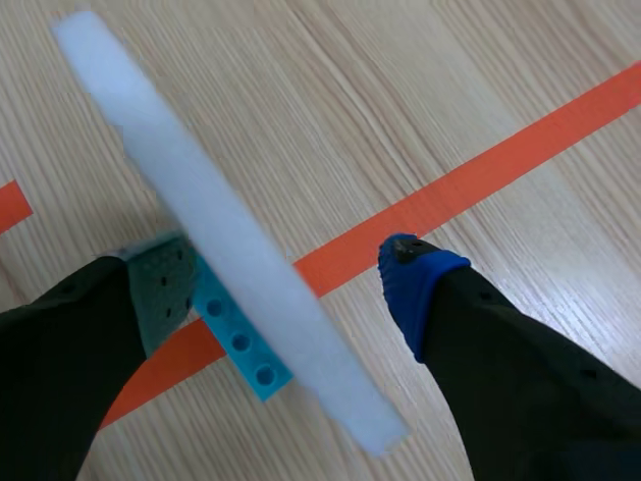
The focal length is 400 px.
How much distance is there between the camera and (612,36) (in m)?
0.219

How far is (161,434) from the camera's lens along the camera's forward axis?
0.554 ft

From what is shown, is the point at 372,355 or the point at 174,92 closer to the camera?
the point at 372,355

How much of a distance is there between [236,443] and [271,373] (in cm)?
4.1

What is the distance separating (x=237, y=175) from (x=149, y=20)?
10.4 cm

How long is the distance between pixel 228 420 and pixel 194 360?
0.030m

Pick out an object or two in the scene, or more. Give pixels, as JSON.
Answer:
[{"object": "card", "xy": [207, 218]}]

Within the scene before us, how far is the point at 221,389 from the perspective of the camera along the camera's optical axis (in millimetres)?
174

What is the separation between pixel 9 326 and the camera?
0.242 feet

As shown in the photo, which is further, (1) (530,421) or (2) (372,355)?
(2) (372,355)

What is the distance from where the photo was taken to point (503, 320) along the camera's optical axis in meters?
0.082

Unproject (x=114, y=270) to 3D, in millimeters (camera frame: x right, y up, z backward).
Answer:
(-50, -7, -97)

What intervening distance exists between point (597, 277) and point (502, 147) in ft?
0.257

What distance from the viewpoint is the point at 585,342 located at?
18.2cm

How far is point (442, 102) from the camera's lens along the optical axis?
0.679 feet

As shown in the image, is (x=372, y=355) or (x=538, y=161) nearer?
(x=372, y=355)

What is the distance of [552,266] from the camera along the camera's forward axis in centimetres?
18.9

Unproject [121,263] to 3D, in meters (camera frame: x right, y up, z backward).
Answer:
(-0.050, -0.006, -0.101)
